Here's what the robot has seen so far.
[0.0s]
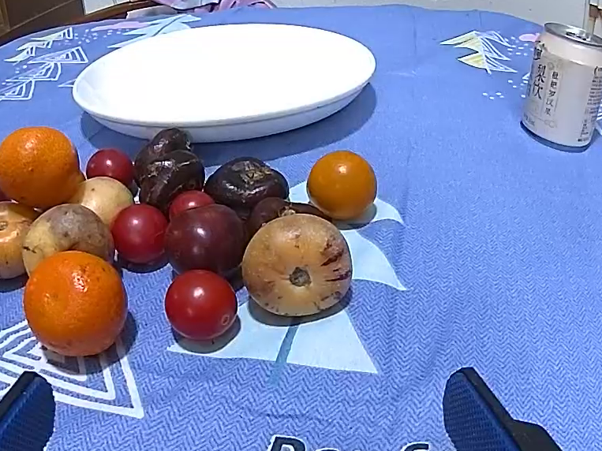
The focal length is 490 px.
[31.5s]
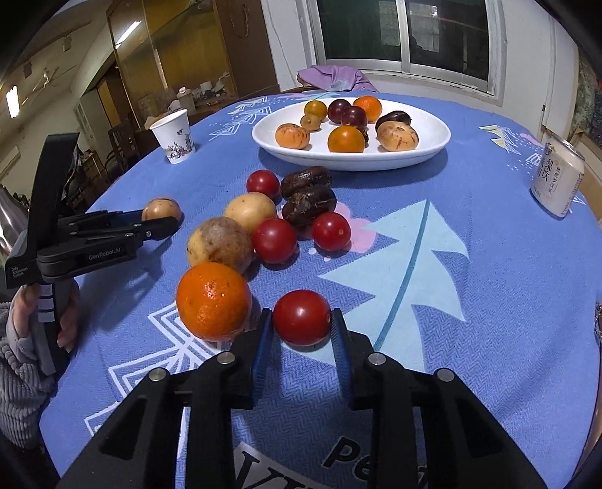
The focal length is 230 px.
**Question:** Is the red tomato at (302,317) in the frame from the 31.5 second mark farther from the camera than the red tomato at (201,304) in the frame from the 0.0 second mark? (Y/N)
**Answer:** N

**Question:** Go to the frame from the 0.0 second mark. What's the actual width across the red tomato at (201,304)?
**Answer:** 31 mm

